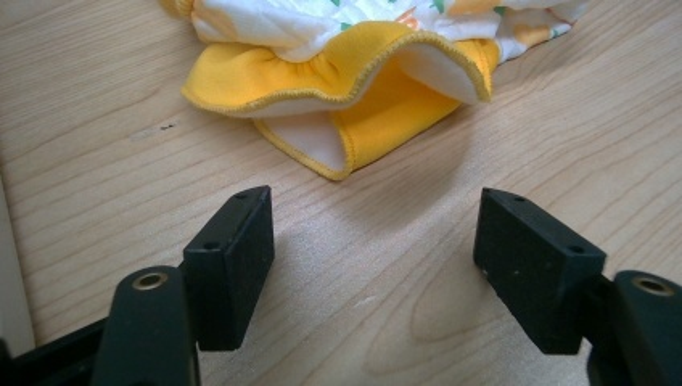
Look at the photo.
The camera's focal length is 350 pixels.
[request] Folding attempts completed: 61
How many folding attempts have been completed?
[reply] 61 folding attempts have been completed.
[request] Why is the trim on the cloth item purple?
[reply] The trim on the cloth item is yellow, not purple.
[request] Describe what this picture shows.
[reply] A white patterned cloth item with ruffled yellow edging lies in front of the two black jaws of a gripper.
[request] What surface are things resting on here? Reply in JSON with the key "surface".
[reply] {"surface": "light wood-grain surface"}
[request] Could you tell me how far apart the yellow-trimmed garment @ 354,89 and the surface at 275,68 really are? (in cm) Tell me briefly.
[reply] Going straight from the yellow-trimmed garment @ 354,89 to the surface at 275,68 covers 3.9cm.
